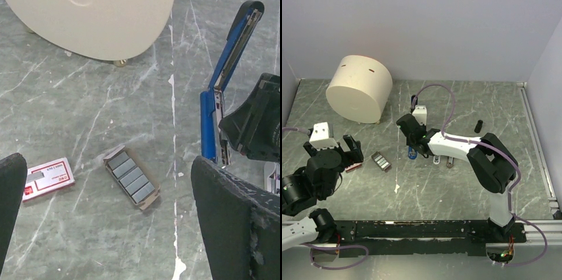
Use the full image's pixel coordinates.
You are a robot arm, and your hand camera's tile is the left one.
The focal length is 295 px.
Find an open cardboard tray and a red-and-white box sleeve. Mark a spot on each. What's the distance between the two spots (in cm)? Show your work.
Open cardboard tray: pixel (132, 179), depth ~ 40.8 cm
Red-and-white box sleeve: pixel (48, 179), depth ~ 37.2 cm
Gap in the image plane ~ 10.8 cm
Depth gap = 40.8 - 37.2 = 3.6 cm
Total distance = sqrt(gap in the image plane**2 + depth gap**2) = sqrt(10.8**2 + 3.6**2) = 11.4 cm
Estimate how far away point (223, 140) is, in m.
0.442
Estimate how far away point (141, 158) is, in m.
0.430
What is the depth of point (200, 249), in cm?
39.5
